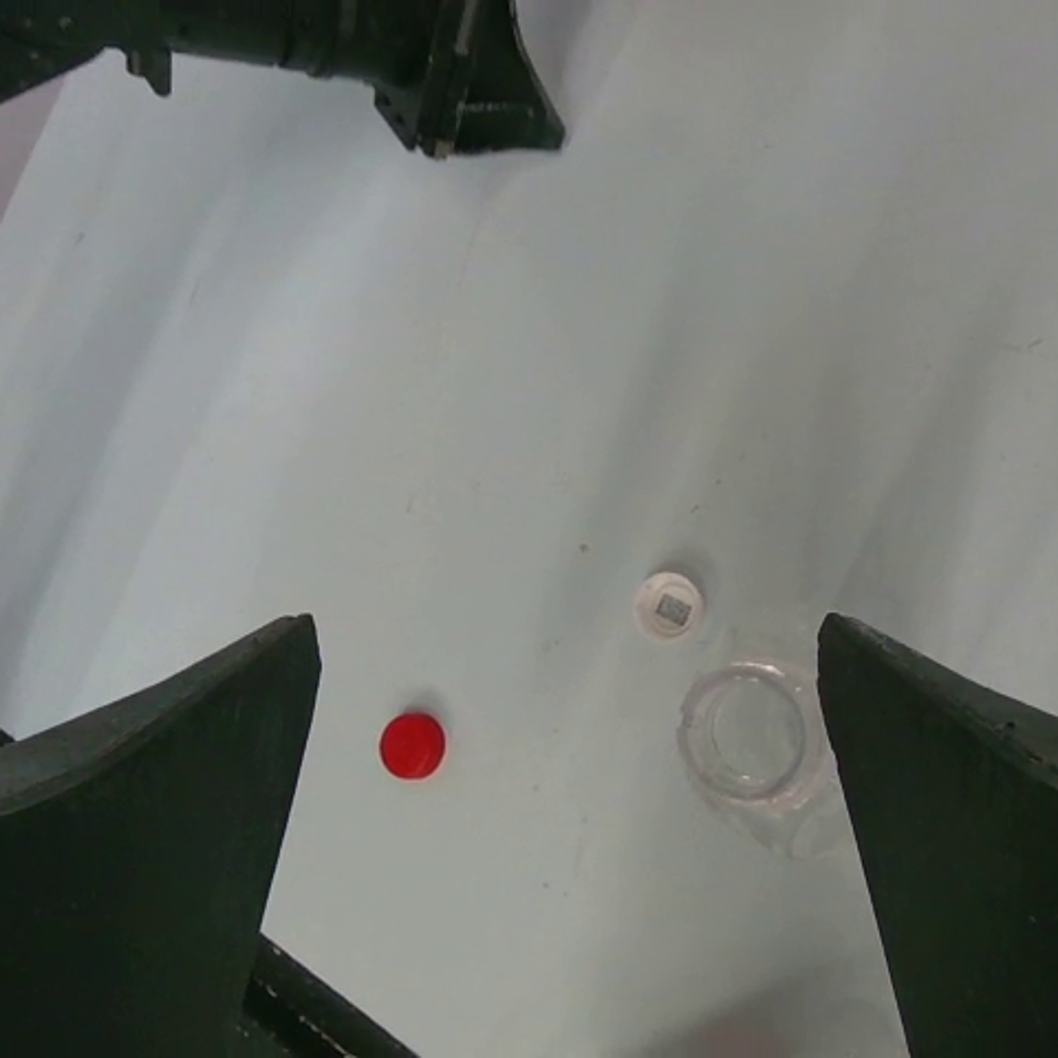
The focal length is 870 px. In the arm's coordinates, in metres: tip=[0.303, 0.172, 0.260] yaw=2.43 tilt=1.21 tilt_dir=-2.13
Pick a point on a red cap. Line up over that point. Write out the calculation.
Red cap: pixel (413, 739)
Where the gripper would land: (800, 725)
Gap right in the image ≈ -0.186 m
Gap up in the image ≈ 0.000 m
Image right, in the arm's axes = (cos(yaw), sin(yaw)) = (cos(2.43), sin(2.43)) = (-0.757, 0.653)
Image up, in the arm's axes = (-sin(yaw), cos(yaw)) = (-0.653, -0.757)
Move = gap right * image right + gap up * image up = -0.186 * (-0.757, 0.653) + 0.000 * (-0.653, -0.757) = (0.141, -0.121) m
New position = tip + move = (0.303, 0.172) + (0.141, -0.121) = (0.444, 0.051) m
Distance to move = sqrt(0.141^2 + (-0.121)^2) = 0.186 m
Lined up to begin with (within 0.02 m)? 0.186 >= 0.02, so no
